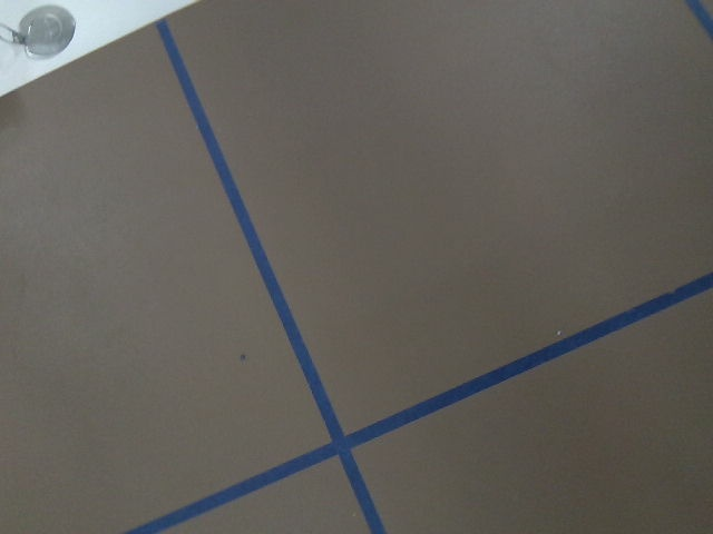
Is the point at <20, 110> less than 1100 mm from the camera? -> Yes
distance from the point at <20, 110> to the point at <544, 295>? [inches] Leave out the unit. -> 18.8
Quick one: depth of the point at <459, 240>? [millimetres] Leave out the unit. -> 403
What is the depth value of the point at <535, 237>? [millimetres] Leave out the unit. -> 397
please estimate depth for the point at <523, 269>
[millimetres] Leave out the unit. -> 395
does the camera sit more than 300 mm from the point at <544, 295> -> Yes
